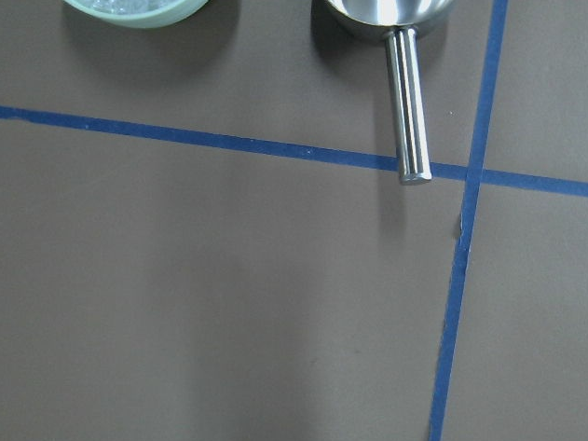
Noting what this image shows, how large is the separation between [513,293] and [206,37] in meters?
0.289

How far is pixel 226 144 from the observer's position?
31.8cm

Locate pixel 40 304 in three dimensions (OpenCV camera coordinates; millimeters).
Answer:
(-194, 64, 330)

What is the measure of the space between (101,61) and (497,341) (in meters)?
0.356

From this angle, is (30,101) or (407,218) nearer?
(407,218)

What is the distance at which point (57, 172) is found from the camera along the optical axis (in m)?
0.329

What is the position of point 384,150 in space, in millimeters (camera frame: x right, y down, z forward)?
(65, -50, 310)

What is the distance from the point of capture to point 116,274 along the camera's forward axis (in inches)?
12.81

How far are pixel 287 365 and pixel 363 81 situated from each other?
0.702ft

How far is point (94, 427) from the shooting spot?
32.7 cm

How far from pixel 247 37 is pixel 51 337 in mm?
270

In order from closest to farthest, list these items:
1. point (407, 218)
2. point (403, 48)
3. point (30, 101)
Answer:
point (403, 48), point (407, 218), point (30, 101)

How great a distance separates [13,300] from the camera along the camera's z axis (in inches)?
13.06

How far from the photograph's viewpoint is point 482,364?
0.305m

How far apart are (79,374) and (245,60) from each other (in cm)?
26.7

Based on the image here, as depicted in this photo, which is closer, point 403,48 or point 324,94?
point 403,48

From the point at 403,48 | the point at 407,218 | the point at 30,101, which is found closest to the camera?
the point at 403,48

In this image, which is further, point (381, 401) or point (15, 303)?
point (15, 303)

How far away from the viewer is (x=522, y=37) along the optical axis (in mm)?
302

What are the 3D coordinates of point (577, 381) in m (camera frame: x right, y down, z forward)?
(0.199, 0.113, 0.300)

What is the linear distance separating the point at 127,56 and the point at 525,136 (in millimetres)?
296

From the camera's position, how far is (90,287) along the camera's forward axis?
1.073 feet

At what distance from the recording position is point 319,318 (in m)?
0.314
